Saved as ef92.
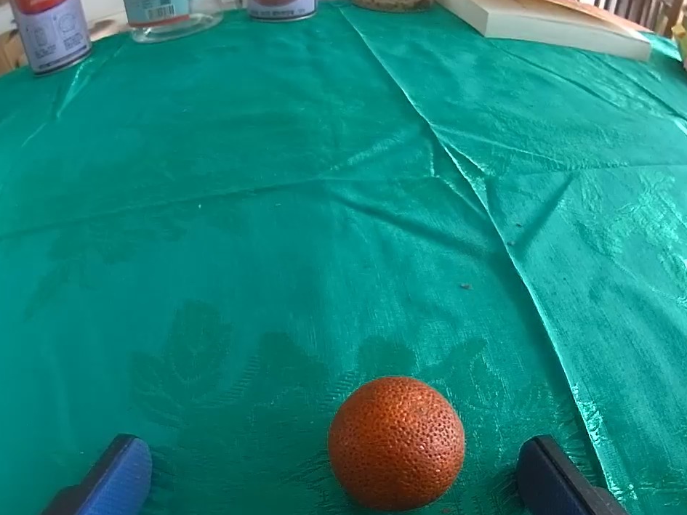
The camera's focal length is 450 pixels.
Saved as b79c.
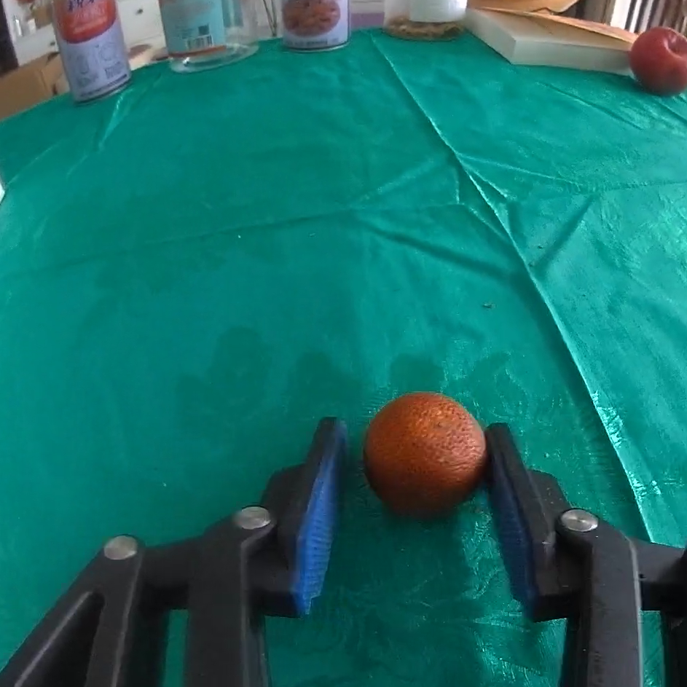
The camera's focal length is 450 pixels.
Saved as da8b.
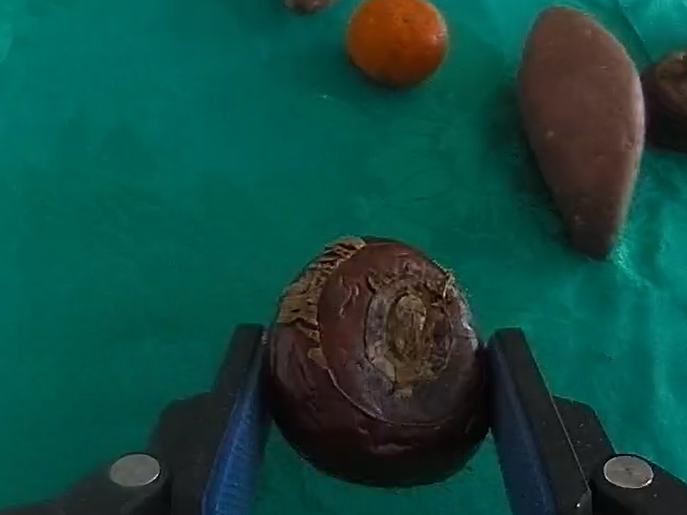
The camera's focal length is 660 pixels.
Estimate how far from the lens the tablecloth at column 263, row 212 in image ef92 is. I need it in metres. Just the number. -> 0.169
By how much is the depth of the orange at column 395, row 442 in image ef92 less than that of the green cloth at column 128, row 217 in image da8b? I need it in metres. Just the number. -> 0.075
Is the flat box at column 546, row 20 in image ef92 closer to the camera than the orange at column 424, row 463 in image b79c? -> no
